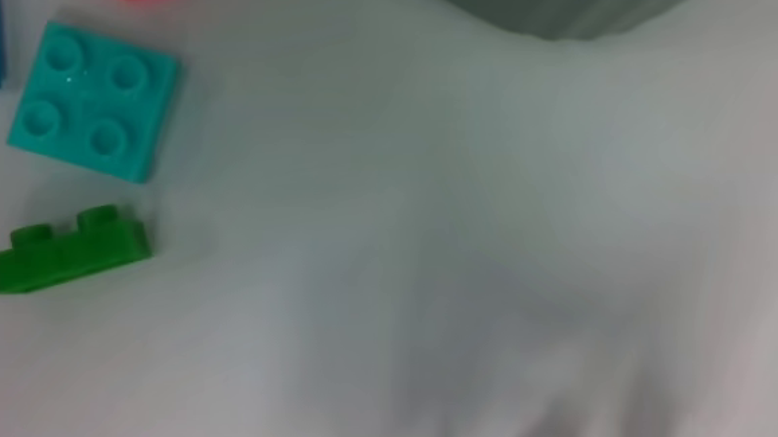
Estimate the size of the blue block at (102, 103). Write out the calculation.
Actual span ~ 3.2 cm
Edge pixels: (28, 81), (162, 122)
Apparent span = sqrt((162 - 28)**2 + (122 - 81)**2) = 140 px
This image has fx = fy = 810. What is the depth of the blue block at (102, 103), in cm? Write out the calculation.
Depth = focal length * actual span / apparent span = 810 * 3.2 / 140 = 18.5 cm
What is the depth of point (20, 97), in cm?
20.1
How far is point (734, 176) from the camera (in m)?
0.197
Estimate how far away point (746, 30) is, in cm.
20.1
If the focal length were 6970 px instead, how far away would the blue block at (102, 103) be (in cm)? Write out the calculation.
Depth = focal length * actual span / apparent span = 6970 * 3.2 / 140 = 159.3 cm
